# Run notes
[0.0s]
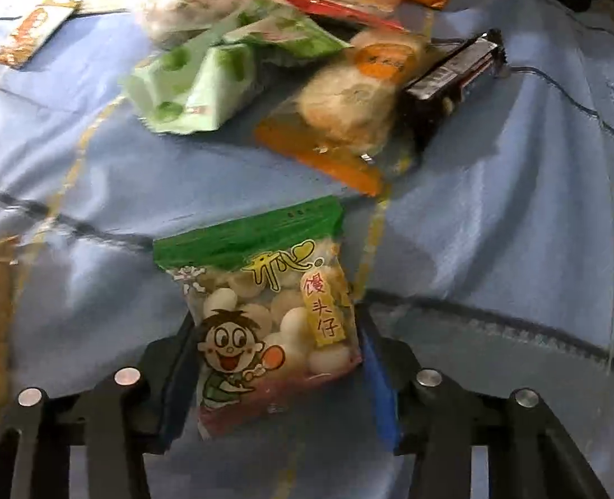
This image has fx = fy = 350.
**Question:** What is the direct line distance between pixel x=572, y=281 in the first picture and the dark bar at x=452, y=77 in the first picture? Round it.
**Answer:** 12 centimeters

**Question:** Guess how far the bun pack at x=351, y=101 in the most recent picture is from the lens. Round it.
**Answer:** 14 centimeters

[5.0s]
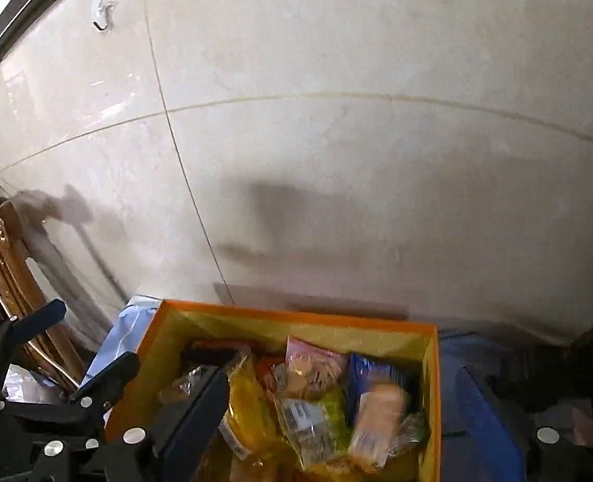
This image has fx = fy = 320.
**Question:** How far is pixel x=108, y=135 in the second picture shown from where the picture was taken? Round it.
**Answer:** 34 centimeters

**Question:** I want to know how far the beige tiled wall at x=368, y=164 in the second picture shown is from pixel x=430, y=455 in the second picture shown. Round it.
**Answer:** 27 centimeters

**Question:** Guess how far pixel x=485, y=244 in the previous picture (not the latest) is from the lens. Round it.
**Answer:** 14 centimeters

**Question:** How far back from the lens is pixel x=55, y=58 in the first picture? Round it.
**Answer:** 17 centimeters

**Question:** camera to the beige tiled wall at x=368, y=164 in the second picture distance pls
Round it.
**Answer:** 28 centimeters

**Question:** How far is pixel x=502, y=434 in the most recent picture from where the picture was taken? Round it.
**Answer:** 6 centimeters

